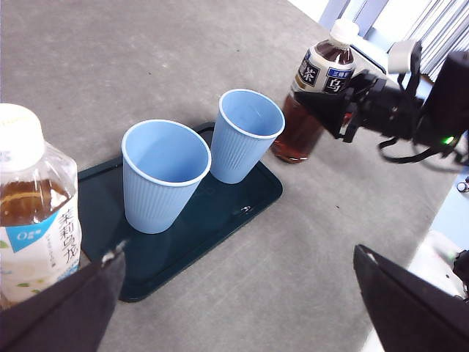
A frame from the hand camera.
Query: Along the line the hand is pointing, how far ahead of the fingertips does the pale oolong bottle at pixel (x=33, y=213) lie? Roughly is fine.
Result: 5 cm.
Query: How far left or right should I steer the arm to line up with the pale oolong bottle at pixel (x=33, y=213)? Roughly is fine.
Result: 11 cm to the left.
